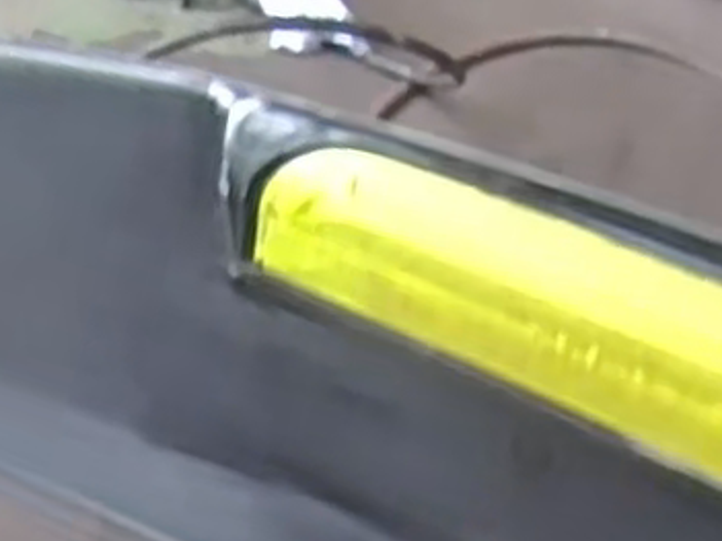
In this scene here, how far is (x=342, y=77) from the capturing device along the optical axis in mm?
1240

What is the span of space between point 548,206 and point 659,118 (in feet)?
2.89

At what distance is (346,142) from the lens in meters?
0.34

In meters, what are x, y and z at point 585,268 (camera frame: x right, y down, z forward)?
(0.051, 0.000, 0.312)

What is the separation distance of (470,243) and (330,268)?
40 mm

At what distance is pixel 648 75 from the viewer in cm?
117.4

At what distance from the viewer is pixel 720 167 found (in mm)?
1146

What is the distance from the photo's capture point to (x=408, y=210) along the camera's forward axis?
0.33m

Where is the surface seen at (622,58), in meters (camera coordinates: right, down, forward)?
(0.223, -0.182, 1.186)

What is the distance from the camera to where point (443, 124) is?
1.20 m

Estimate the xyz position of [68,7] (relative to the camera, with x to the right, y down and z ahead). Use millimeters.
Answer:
(-285, -257, 1298)

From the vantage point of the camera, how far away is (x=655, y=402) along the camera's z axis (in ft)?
1.02

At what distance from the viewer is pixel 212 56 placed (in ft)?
4.16

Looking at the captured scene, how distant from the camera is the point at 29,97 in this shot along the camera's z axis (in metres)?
0.39
